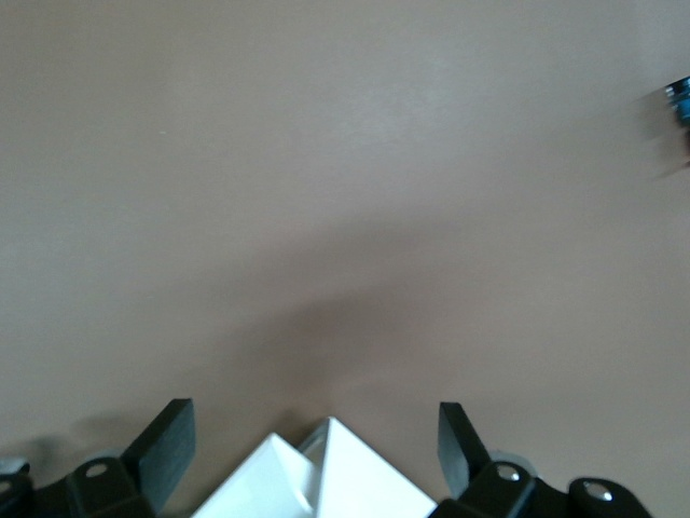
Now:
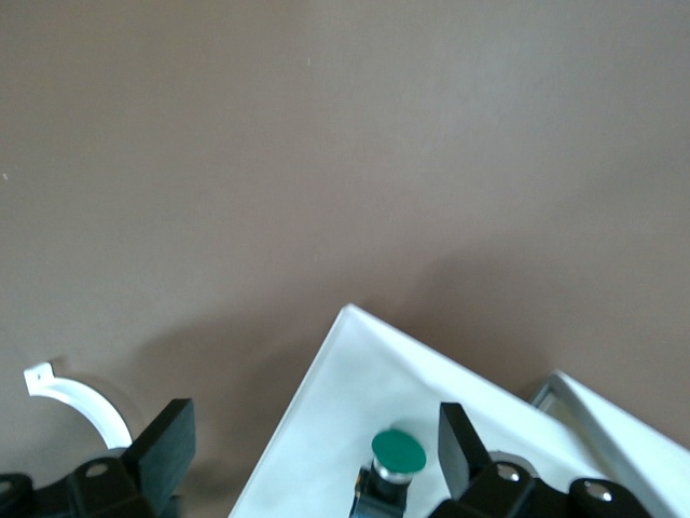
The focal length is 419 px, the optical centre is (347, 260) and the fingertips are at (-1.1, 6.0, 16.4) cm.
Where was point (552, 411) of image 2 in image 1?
[316, 448]
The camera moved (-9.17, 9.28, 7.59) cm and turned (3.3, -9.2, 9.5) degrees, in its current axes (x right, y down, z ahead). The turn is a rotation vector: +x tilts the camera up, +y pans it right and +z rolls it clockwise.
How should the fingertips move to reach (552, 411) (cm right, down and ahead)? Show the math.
Match in image 1: (316, 448)
Lens distortion: small
Corrected for the turn = (316, 448) rotated by (-3.3, 9.2, -9.5) degrees = (418, 476)
Parallax in x = 418 − 552 = -134 px
Pixels from centre = 418 − 347 = 71 px
Depth = (focal length × move right − pixels from centre × move ahead) / parallax = (419 × (-9.17) − 71 × 7.59) / (-134) = (-3842.23 − 538.89) / (-134) = -4381.12 / (-134) = 32.7 cm
Right of the camera ≈ 16.2 cm
Down from the camera ≈ 11.9 cm
From the fingertips = (right, down, depth) − fingertips = (16.2, 11.9, 32.7) − (-1.1, 6.0, 16.4) = (17.3, 5.9, 16.3) cm
Between the fingers? no
